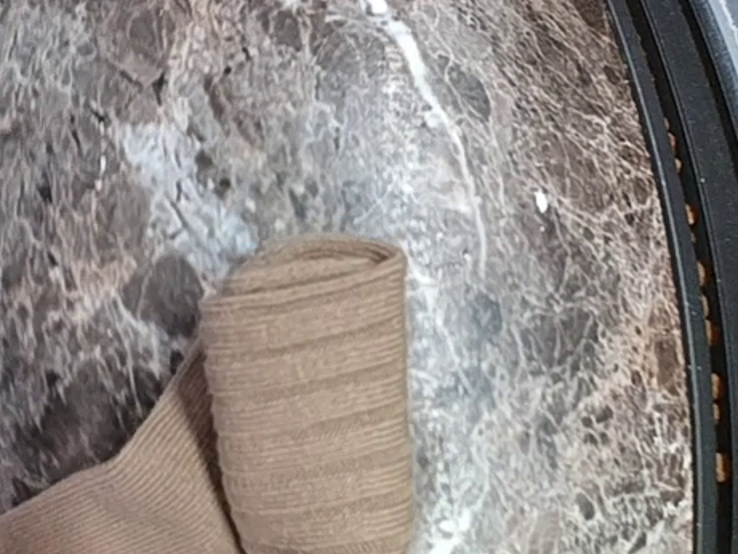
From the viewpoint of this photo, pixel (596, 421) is 12.2 centimetres away.
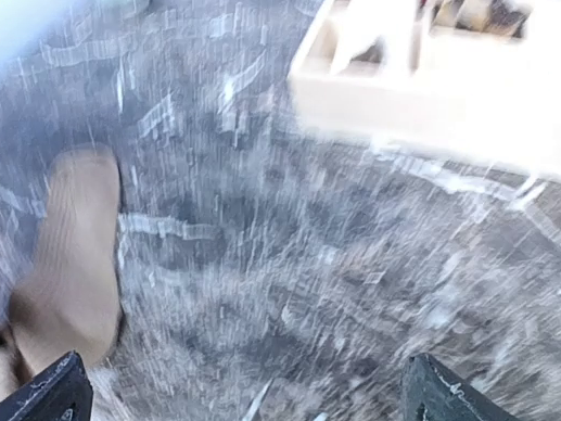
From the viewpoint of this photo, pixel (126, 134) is 29.5 centimetres away.
